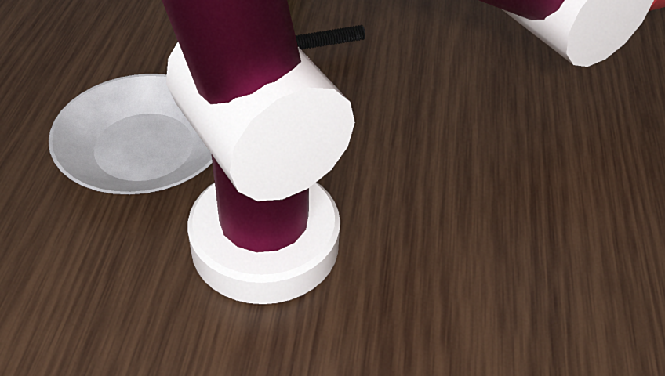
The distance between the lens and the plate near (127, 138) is 70.1 cm.
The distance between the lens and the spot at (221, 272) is 56.7 cm.
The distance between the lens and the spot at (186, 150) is 69.3 cm.
